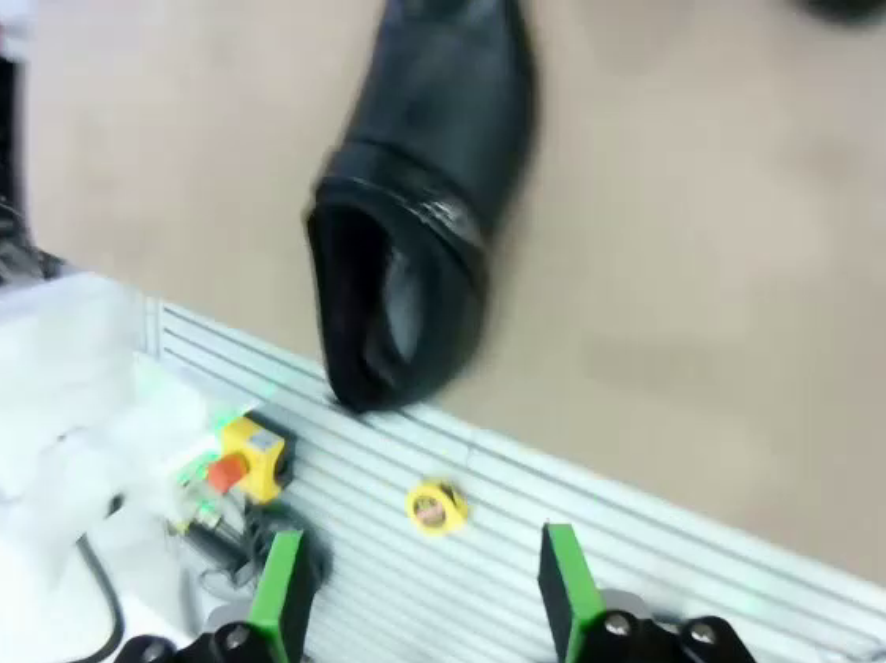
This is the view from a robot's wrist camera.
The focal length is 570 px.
With the gripper opened to 10 cm, will the yellow tape measure at [436, 509] fit between the fingers? Yes or no?
yes
